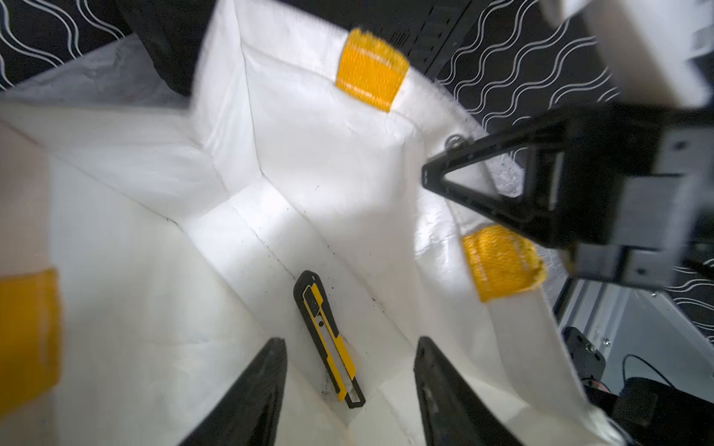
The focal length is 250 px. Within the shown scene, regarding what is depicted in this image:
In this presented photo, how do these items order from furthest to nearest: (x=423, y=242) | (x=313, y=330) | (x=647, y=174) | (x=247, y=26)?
(x=313, y=330), (x=423, y=242), (x=247, y=26), (x=647, y=174)

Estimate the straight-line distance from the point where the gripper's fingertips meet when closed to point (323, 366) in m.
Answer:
0.233

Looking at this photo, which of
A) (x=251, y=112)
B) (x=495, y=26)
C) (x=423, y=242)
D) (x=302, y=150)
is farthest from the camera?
(x=495, y=26)

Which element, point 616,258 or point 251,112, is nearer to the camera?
point 616,258

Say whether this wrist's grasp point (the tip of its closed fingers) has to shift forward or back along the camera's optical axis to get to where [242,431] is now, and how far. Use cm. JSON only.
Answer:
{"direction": "back", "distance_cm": 3.4}

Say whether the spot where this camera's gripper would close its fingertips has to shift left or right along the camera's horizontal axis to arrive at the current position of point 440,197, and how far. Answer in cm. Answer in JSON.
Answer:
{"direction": "right", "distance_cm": 5.9}

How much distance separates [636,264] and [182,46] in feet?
1.236

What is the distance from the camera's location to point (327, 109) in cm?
17.8

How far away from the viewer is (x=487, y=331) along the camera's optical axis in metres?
0.156

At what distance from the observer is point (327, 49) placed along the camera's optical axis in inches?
5.65

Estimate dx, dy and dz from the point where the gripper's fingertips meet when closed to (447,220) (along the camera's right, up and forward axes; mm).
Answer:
(63, 45, 70)

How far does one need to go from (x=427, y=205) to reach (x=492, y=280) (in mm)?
58

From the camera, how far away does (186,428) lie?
0.595 ft

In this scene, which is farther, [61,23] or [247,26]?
[61,23]

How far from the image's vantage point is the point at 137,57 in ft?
1.099

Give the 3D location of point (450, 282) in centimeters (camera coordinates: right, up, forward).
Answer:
(6.7, -4.5, 17.0)

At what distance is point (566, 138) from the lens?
0.116 metres

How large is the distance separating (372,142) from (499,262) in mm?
114

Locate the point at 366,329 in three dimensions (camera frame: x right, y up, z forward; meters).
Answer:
(0.018, -0.140, 0.318)

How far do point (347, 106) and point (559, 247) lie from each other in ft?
0.473

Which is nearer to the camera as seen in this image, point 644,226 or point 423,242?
point 644,226

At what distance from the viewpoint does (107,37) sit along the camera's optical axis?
337 millimetres

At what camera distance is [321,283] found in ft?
1.034

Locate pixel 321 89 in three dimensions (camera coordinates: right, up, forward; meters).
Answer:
(-0.020, 0.075, 0.165)

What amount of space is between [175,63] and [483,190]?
0.333 m

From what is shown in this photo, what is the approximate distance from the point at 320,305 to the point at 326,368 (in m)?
0.067

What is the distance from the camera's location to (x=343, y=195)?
0.261 metres
